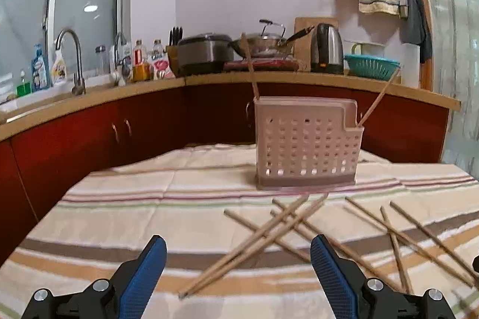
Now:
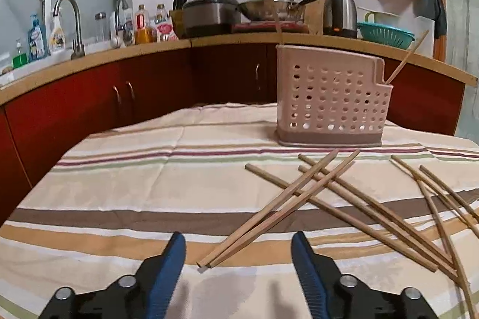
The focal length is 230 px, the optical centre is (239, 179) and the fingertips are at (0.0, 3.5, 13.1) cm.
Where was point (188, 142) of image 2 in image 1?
[177, 187]
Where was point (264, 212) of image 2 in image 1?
[235, 252]
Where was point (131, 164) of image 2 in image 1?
[127, 206]
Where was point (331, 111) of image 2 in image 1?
[303, 158]
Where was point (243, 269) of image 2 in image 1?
[213, 299]
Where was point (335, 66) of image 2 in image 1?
[305, 116]
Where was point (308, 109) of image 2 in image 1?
[282, 158]
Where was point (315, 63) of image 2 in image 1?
[286, 115]
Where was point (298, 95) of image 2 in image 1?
[272, 146]
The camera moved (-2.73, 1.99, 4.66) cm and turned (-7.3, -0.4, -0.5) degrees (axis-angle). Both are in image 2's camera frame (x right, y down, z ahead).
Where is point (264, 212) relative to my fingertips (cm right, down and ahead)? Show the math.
Match in image 1: (235, 252)
Lens distortion: small
Corrected for the turn = (235, 252) rotated by (7.3, 0.4, 0.5) degrees = (236, 221)
Parallax in x = 236 − 264 = -28 px
Pixels from centre = 236 − 239 = -3 px
Depth = (focal length × move right − pixels from centre × move ahead) / parallax = (230 × (-2.73) − (-3) × 4.66) / (-28) = (-627.9 − (-13.98)) / (-28) = -613.92 / (-28) = 21.9 cm
Right of the camera = (x − centre x) × depth / focal length = (264 − 239) × 21.9 / 230 = 2.4 cm
Down from the camera = (y − centre y) × depth / focal length = (212 − 179) × 21.9 / 230 = 3.1 cm
From the fingertips = (right, down, depth) − fingertips = (2.4, 3.1, 21.9) − (0.0, 3.5, 13.1) = (2.4, -0.4, 8.8) cm
If I closed now, would that point be between the fingertips? no
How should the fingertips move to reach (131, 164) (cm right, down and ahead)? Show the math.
Match in image 1: (127, 206)
Lens distortion: too large to triangulate
Depth by eye ≈ 31.0 cm
Right of the camera ≈ -15.9 cm
Down from the camera ≈ -2.3 cm
From the fingertips = (right, down, depth) − fingertips = (-15.9, -2.3, 31.0) − (0.0, 3.5, 13.1) = (-15.9, -5.8, 17.9) cm
If I closed now, would that point be between the fingertips? no
